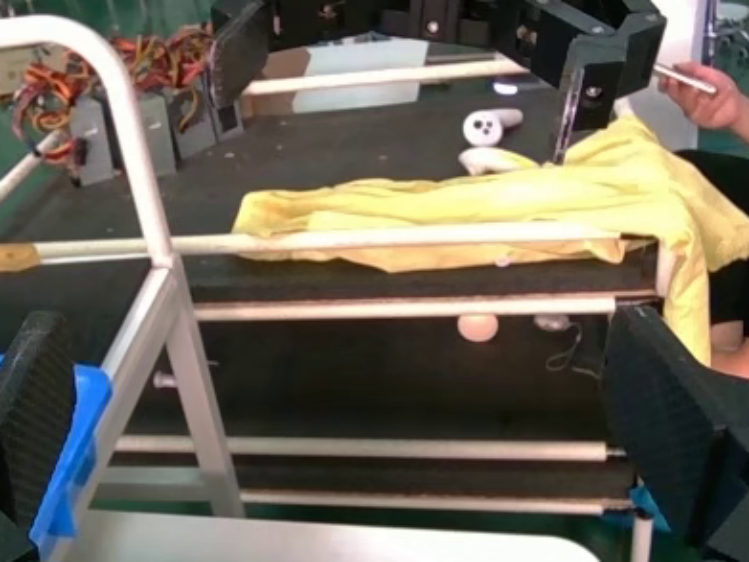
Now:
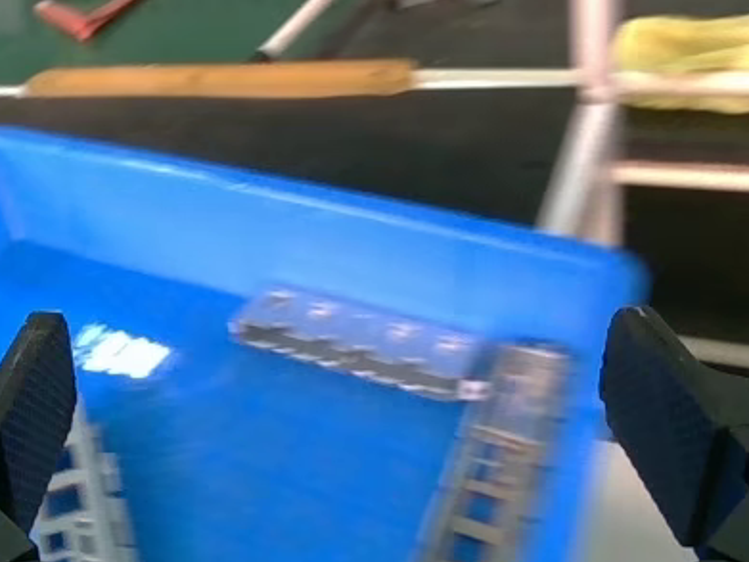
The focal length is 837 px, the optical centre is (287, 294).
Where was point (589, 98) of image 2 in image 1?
[156, 266]
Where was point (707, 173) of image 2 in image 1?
[306, 307]
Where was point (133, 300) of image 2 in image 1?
out of view
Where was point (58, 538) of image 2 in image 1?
out of view
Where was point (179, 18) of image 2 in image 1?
out of view
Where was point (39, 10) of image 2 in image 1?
out of view
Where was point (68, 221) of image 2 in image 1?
out of view
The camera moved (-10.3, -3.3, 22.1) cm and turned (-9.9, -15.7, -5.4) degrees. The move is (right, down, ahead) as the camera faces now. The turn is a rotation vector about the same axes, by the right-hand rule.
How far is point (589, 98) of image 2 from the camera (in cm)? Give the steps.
Match in image 1: (156, 266)
Lens distortion: small
Corrected for the turn = (156, 266) rotated by (9.9, 15.7, 5.4) degrees = (397, 117)
Shift in x = 397 - 589 = -192 px
Pixels from centre = 397 - 287 = 110 px
Depth = (focal length × move right - pixels from centre × move ahead) / shift = (837 × (-10.3) - 110 × 22.1) / (-192) = (-8621.1 - 2431) / (-192) = -11052.1 / (-192) = 57.6 cm
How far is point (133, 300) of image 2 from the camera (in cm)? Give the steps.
Match in image 1: out of view, so can't triangulate
Depth by eye ≈ 45.2 cm
